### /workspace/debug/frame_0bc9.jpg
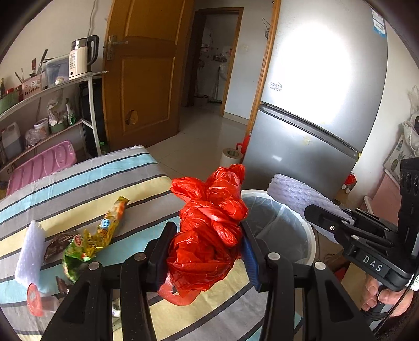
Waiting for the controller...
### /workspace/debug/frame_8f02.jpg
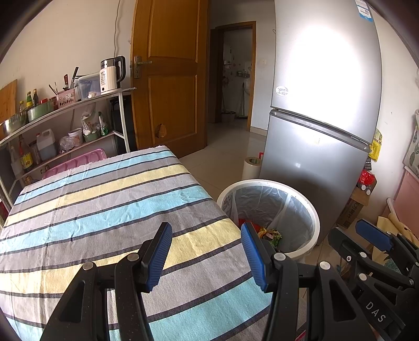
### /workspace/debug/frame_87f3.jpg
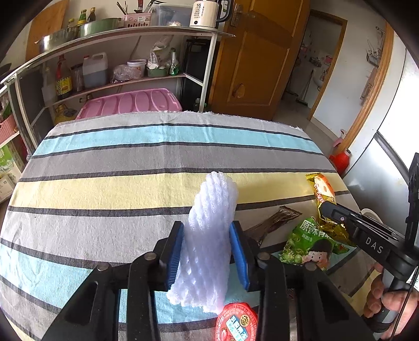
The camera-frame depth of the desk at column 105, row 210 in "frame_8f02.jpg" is 9.9 inches.
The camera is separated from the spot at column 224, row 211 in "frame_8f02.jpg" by 15.2 inches.
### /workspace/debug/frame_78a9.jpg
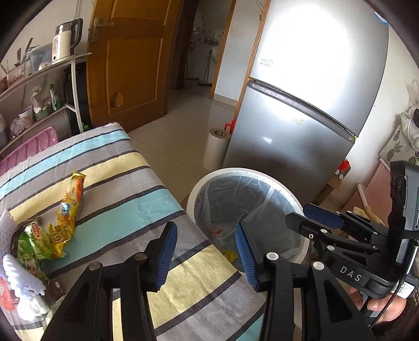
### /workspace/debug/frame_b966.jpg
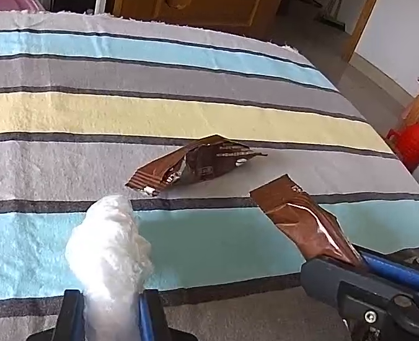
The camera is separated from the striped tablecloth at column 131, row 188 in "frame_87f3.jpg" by 6.0 inches.
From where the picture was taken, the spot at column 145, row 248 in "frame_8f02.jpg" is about 3.3 inches away.
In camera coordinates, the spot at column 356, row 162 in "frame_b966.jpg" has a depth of 11.7 inches.
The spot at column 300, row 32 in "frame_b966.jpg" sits 103.5 inches from the camera.
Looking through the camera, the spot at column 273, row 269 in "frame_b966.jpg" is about 7.2 inches away.
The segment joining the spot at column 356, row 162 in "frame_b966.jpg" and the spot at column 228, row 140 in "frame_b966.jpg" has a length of 5.6 inches.
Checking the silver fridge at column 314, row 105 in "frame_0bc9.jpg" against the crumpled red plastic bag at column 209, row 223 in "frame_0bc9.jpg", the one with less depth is the crumpled red plastic bag.
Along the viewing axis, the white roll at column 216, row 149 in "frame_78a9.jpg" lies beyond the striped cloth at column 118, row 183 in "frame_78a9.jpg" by 28.3 inches.
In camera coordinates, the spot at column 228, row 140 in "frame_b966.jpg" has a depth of 8.3 inches.
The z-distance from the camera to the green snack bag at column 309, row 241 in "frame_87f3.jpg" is 4.7 inches.
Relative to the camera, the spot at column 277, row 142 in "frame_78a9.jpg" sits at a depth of 22.6 inches.
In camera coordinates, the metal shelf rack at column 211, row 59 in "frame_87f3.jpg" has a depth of 25.9 inches.
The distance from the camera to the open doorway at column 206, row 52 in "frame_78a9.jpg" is 103.7 inches.
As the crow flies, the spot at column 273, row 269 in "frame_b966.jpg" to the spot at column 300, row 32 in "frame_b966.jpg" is 108.0 inches.
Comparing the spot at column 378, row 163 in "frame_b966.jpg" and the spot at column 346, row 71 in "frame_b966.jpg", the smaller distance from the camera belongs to the spot at column 378, row 163 in "frame_b966.jpg".
